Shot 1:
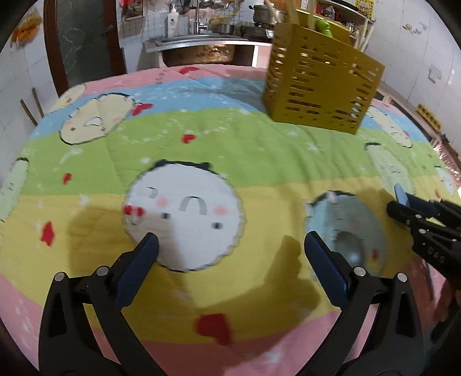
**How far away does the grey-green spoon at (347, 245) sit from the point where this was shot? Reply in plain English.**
Somewhere near 0.118 m.

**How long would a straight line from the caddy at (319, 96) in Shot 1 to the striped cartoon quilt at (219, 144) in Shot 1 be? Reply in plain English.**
Somewhere around 0.144 m.

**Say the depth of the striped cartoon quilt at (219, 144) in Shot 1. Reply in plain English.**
Its depth is about 0.175 m.

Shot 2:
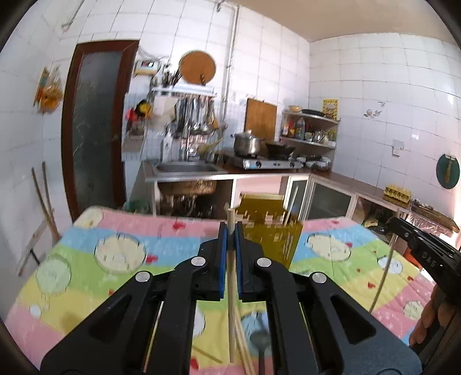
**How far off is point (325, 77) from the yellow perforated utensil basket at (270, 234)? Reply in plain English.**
Looks like 2.535 m.

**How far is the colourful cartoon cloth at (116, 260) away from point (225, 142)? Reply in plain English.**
The distance is about 1.569 m.

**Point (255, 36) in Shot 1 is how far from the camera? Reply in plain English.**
It's roughly 0.899 m from the lens.

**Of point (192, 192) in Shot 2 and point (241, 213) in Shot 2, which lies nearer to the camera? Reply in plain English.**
Point (241, 213) in Shot 2 is the nearer one.

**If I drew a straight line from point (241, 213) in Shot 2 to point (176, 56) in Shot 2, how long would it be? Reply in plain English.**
The distance is about 1.600 m.

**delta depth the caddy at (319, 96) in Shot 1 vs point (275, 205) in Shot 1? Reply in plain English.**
Estimated 0.045 m.

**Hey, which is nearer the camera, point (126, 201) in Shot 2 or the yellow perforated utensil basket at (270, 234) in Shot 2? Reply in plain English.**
Closer: the yellow perforated utensil basket at (270, 234) in Shot 2

